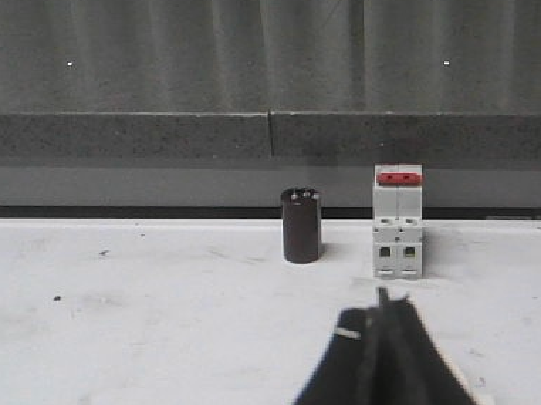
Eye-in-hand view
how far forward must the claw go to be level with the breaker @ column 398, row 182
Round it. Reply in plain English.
Along where the gripper points, the separation between its tips and the breaker @ column 398, row 182 is 36 centimetres.
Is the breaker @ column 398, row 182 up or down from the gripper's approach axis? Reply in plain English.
In gripper coordinates, pointing straight at the breaker @ column 398, row 182 requires the gripper to move down.
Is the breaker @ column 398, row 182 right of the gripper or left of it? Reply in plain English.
In the photo, the breaker @ column 398, row 182 is found to the right of the gripper.
